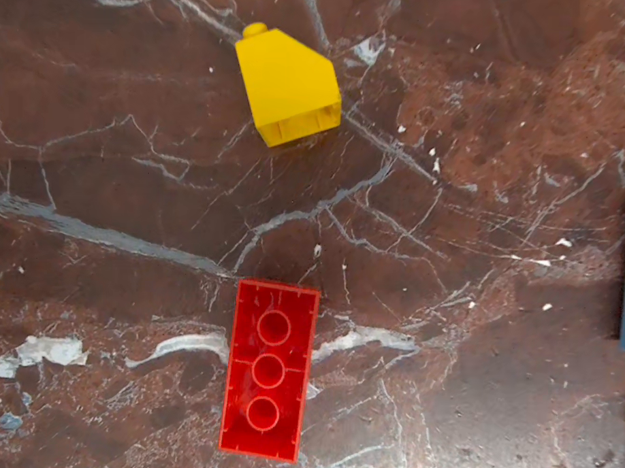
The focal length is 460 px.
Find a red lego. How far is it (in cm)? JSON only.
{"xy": [269, 369], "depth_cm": 17.9}
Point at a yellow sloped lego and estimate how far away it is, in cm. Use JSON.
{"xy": [289, 87], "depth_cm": 16.1}
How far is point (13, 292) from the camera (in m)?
0.205
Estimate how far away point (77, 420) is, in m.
0.208
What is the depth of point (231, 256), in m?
0.198
